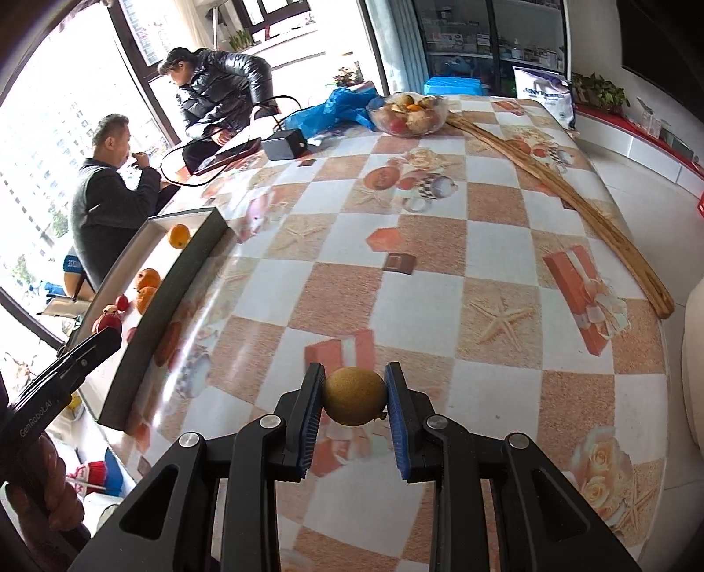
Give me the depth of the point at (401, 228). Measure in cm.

23.7 centimetres.

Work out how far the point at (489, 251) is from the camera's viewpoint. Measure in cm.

Depth: 20.2 centimetres.

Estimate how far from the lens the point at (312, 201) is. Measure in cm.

Close to 29.5 centimetres.

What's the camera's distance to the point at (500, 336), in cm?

The camera is 16.3 centimetres from the point at (500, 336).

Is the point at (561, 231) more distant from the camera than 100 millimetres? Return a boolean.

true

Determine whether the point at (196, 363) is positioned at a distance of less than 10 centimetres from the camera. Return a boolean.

false

